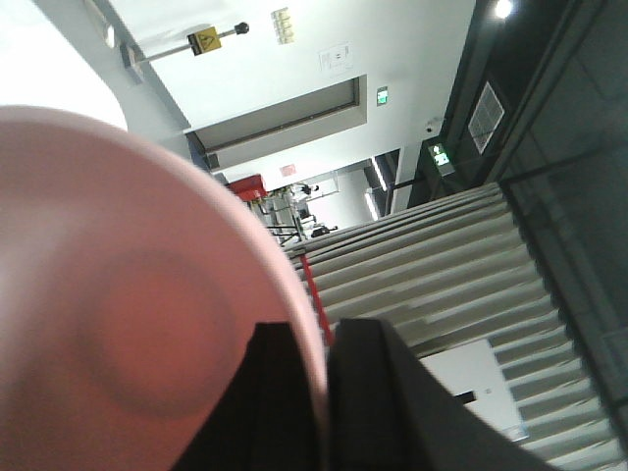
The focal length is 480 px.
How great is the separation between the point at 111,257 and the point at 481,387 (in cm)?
301.1

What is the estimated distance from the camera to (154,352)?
15.8 cm

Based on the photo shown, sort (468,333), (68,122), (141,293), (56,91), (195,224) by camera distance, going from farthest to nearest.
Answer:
1. (468,333)
2. (56,91)
3. (141,293)
4. (195,224)
5. (68,122)

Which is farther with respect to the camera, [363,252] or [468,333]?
[363,252]

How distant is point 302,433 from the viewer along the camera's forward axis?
0.269ft

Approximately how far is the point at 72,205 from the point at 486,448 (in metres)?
0.120

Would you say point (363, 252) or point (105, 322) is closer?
point (105, 322)

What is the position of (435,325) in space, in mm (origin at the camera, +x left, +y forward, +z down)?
(-924, 3617, 754)

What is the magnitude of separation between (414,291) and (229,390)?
375.9cm

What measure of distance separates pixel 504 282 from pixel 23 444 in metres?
3.865

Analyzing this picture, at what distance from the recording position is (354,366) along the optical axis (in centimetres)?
9.7

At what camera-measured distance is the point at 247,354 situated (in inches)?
3.99

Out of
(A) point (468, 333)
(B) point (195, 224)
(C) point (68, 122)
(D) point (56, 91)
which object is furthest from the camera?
(A) point (468, 333)

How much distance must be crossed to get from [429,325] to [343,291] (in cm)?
69.3

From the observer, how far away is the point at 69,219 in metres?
0.141

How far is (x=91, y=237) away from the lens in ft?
0.480

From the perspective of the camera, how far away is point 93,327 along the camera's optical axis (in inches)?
6.16

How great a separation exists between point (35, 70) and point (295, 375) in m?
0.554

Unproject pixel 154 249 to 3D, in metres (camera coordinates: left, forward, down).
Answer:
(0.048, 0.148, 0.008)

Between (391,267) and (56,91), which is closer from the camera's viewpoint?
(56,91)

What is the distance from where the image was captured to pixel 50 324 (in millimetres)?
153

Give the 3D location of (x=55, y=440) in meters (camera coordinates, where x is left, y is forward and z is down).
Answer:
(0.077, 0.147, 0.065)

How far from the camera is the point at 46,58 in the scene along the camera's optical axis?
557mm
